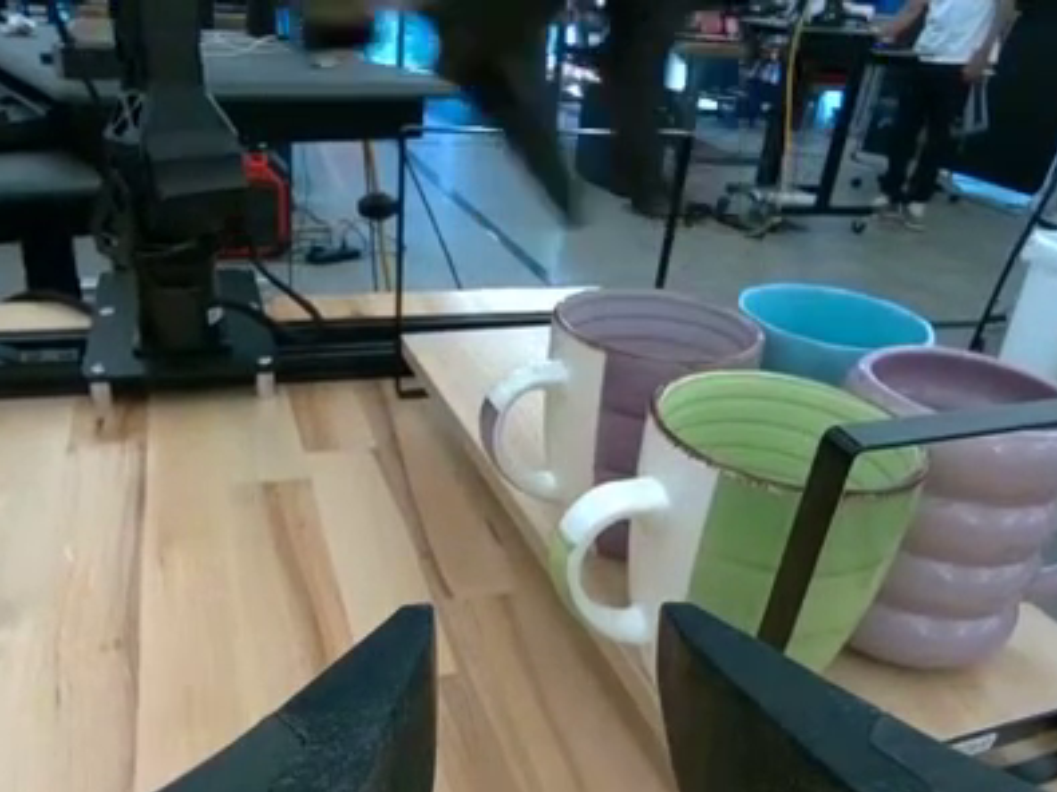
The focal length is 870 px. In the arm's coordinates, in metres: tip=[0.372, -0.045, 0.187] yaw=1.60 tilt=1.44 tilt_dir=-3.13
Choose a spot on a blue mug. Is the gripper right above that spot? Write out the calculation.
Blue mug: at (841, 311)
Spot straight below the gripper: below the picture
Gap right in the picture ≈ 0.169 m
Gap up in the picture ≈ 0.317 m
Picture right, in the arm's axes = (cos(yaw), sin(yaw)) = (cos(1.60), sin(1.60)) = (-0.029, 1.000)
Picture up, in the arm's axes = (-sin(yaw), cos(yaw)) = (-1.000, -0.029)
Move = gap right * picture right + gap up * picture up = 0.169 * (-0.029, 1.000) + 0.317 * (-1.000, -0.029) = (-0.322, 0.160) m
New position = tip + move = (0.372, -0.045) + (-0.322, 0.160) = (0.050, 0.115) m
Distance to move = sqrt((-0.322)^2 + 0.160^2) = 0.360 m
Lined up (within 0.02 m)? 0.360 >= 0.02, so no
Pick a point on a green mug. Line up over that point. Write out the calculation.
Green mug: at (710, 499)
Spot straight below the gripper: below the picture
Gap right in the picture ≈ 0.062 m
Gap up in the picture ≈ 0.135 m
Picture right, in the arm's axes = (cos(yaw), sin(yaw)) = (cos(1.60), sin(1.60)) = (-0.029, 1.000)
Picture up, in the arm's axes = (-sin(yaw), cos(yaw)) = (-1.000, -0.029)
Move = gap right * picture right + gap up * picture up = 0.062 * (-0.029, 1.000) + 0.135 * (-1.000, -0.029) = (-0.137, 0.058) m
New position = tip + move = (0.372, -0.045) + (-0.137, 0.058) = (0.235, 0.013) m
Distance to move = sqrt((-0.137)^2 + 0.058^2) = 0.149 m
Already lined up (within 0.02 m)? 0.149 >= 0.02, so no
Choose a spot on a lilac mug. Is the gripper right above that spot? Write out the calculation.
Lilac mug: at (967, 573)
Spot straight below the gripper: below the picture
Gap right in the picture ≈ 0.172 m
Gap up in the picture ≈ 0.167 m
Picture right, in the arm's axes = (cos(yaw), sin(yaw)) = (cos(1.60), sin(1.60)) = (-0.029, 1.000)
Picture up, in the arm's axes = (-sin(yaw), cos(yaw)) = (-1.000, -0.029)
Move = gap right * picture right + gap up * picture up = 0.172 * (-0.029, 1.000) + 0.167 * (-1.000, -0.029) = (-0.172, 0.167) m
New position = tip + move = (0.372, -0.045) + (-0.172, 0.167) = (0.200, 0.122) m
Distance to move = sqrt((-0.172)^2 + 0.167^2) = 0.240 m
Lined up (within 0.02 m)? 0.240 >= 0.02, so no
